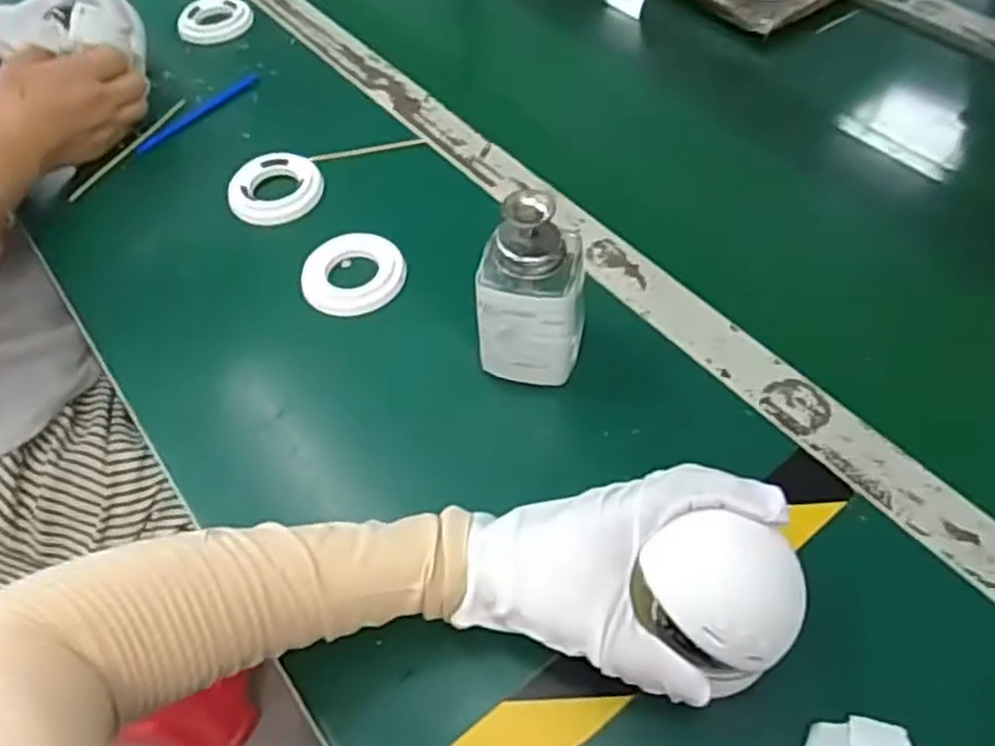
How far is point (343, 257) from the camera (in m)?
0.524
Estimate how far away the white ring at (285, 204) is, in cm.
60.3
